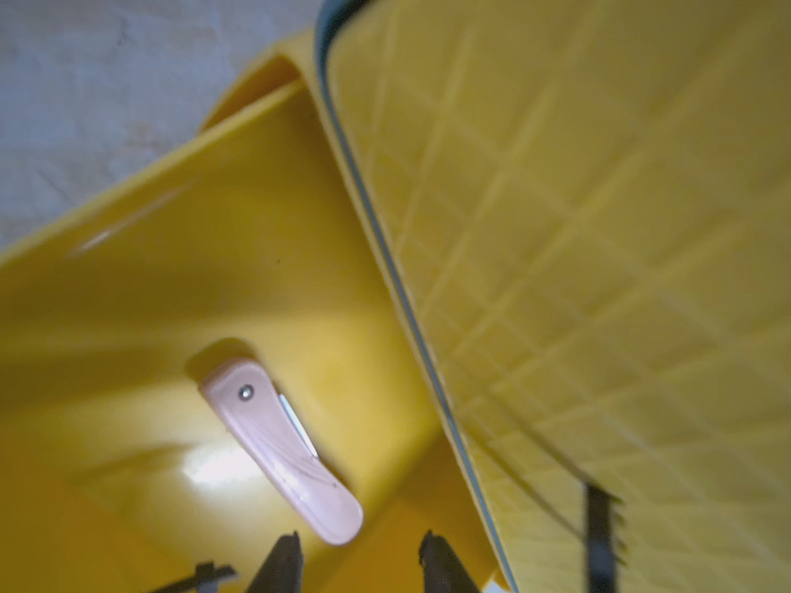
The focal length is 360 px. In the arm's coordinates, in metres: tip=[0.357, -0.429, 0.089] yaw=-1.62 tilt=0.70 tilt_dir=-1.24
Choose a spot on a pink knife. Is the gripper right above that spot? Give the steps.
Pink knife: pixel (281, 452)
Going straight down, the gripper lands at: (265, 458)
Error right in the image ≈ 0.006 m
Error up in the image ≈ 0.000 m
Image right, in the arm's axes = (cos(yaw), sin(yaw)) = (cos(-1.62), sin(-1.62)) = (-0.049, -0.999)
Image up, in the arm's axes = (-sin(yaw), cos(yaw)) = (0.999, -0.049)
Move = error right * image right + error up * image up = 0.006 * (-0.049, -0.999) + 0.000 * (0.999, -0.049) = (0.000, -0.006) m
Target = tip + move = (0.357, -0.429) + (0.000, -0.006) = (0.357, -0.435) m
Length of the move = sqrt(0.000^2 + (-0.006)^2) = 0.006 m
Lined up (within 0.02 m)? 0.006 < 0.02, so yes
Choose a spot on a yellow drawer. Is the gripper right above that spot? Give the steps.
Yellow drawer: pixel (47, 312)
Going straight down, the gripper lands at: (265, 458)
Error right in the image ≈ -0.056 m
Error up in the image ≈ 0.055 m
Image right, in the arm's axes = (cos(yaw), sin(yaw)) = (cos(-1.62), sin(-1.62)) = (-0.049, -0.999)
Image up, in the arm's axes = (-sin(yaw), cos(yaw)) = (0.999, -0.049)
Move = error right * image right + error up * image up = -0.056 * (-0.049, -0.999) + 0.055 * (0.999, -0.049) = (0.058, 0.053) m
Target = tip + move = (0.357, -0.429) + (0.058, 0.053) = (0.415, -0.376) m
Length of the move = sqrt(0.058^2 + 0.053^2) = 0.079 m
Lined up (within 0.02 m)? 0.079 >= 0.02, so no
